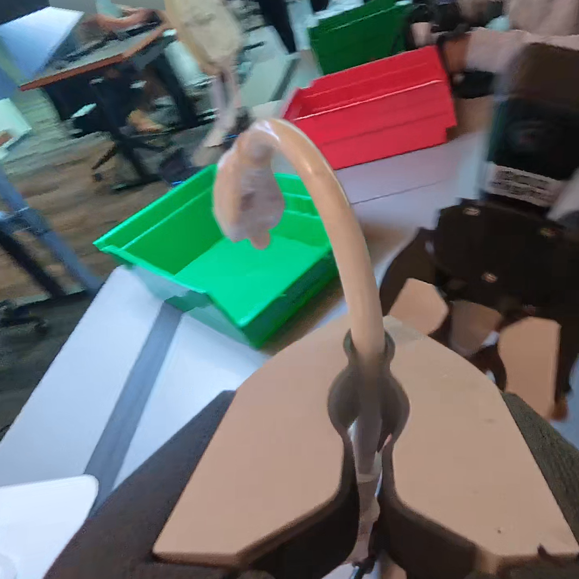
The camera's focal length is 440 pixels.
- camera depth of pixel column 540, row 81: 15cm
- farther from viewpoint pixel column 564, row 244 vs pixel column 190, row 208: pixel column 190, row 208
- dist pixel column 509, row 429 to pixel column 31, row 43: 69cm
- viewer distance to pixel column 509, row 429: 8cm
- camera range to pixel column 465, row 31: 86cm
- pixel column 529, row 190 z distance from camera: 20cm
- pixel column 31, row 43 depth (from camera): 61cm
